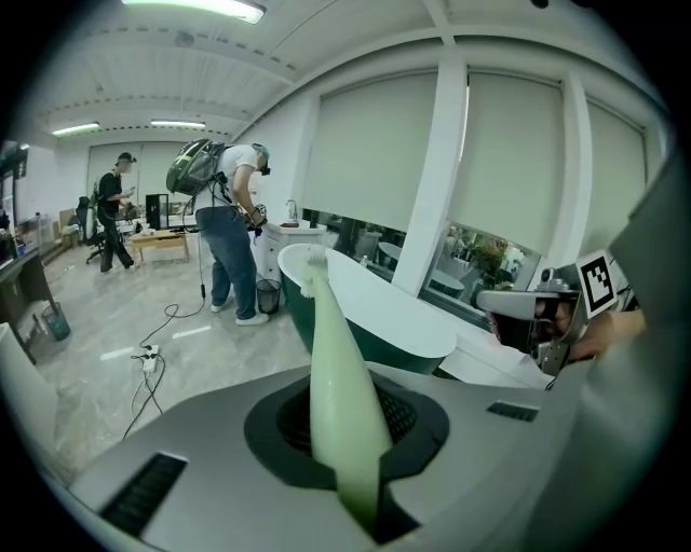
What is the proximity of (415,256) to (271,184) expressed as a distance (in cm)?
237.7

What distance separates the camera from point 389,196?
1309 millimetres

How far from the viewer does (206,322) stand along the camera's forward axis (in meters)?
1.140

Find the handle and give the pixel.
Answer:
(334, 366)

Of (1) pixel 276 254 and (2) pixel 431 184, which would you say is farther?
(1) pixel 276 254

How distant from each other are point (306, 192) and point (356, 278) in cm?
142.4

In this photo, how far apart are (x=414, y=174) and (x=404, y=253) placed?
667 mm

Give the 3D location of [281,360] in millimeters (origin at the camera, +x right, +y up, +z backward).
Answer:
(-454, -595, -1042)

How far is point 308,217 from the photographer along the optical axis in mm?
2246

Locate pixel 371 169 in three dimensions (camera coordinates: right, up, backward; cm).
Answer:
(24.9, 100.7, -135.5)

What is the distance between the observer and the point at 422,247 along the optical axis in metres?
1.098

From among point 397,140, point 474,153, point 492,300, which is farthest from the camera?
point 397,140

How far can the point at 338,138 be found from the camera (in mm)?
1515

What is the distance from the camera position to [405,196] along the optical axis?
1220mm

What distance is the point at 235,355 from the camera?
38.32 inches

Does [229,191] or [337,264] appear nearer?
[229,191]

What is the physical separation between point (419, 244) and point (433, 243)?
100 millimetres

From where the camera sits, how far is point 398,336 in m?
1.164
